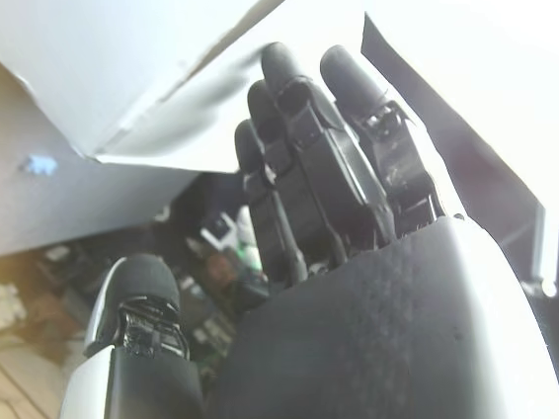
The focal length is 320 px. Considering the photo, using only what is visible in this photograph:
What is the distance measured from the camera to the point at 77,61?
0.128 meters

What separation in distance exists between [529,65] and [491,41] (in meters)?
0.049

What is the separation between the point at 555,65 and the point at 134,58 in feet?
1.335

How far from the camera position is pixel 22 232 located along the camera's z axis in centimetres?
46.5

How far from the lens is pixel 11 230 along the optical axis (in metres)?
0.441

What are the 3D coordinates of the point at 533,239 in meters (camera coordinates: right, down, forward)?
(0.362, 0.043, 0.434)

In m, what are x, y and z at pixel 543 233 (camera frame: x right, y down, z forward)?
(0.361, 0.033, 0.416)

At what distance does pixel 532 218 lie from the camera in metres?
0.433

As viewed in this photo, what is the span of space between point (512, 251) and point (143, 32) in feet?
1.773

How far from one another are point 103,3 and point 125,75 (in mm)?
28

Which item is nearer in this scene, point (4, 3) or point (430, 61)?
point (4, 3)

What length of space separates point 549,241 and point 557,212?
0.040 metres

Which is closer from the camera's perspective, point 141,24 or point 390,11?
point 141,24

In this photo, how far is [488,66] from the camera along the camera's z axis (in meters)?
0.366

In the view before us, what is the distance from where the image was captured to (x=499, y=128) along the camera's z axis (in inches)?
15.79

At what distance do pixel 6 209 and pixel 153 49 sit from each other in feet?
1.317

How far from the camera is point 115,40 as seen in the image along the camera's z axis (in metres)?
0.123

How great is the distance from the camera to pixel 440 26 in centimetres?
37.2

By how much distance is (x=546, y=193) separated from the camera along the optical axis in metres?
0.406

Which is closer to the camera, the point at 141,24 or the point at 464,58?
the point at 141,24

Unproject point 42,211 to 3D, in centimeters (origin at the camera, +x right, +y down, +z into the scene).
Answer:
(-32.2, 0.4, 46.4)
